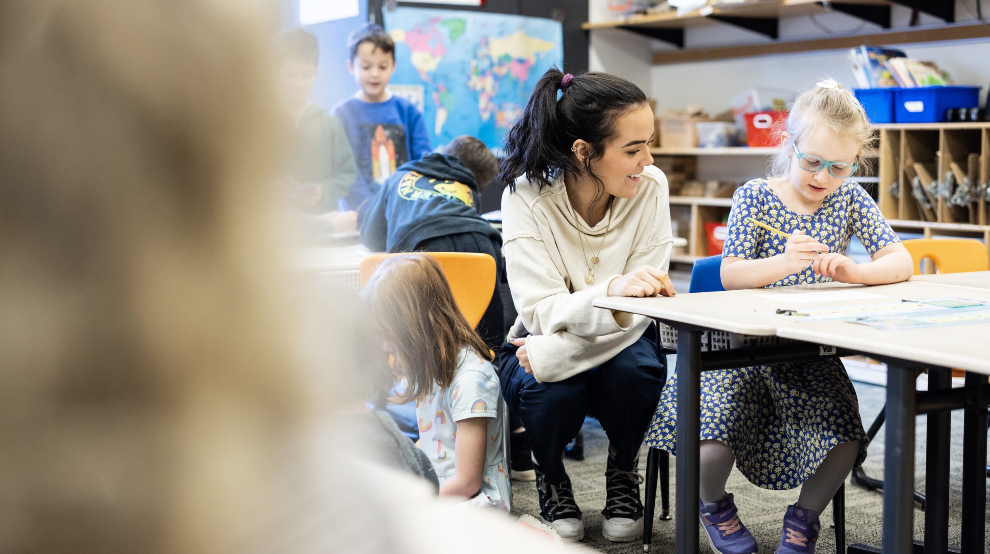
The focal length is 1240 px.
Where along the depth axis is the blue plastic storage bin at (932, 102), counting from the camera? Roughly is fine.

484 centimeters

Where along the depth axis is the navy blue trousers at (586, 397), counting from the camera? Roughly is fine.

298 centimeters

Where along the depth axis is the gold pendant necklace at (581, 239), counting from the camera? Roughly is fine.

307 centimeters

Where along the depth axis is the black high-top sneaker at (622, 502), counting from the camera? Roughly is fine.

313 centimeters

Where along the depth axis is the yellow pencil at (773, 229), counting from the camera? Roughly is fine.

295 centimeters

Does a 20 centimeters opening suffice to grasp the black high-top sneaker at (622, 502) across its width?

yes

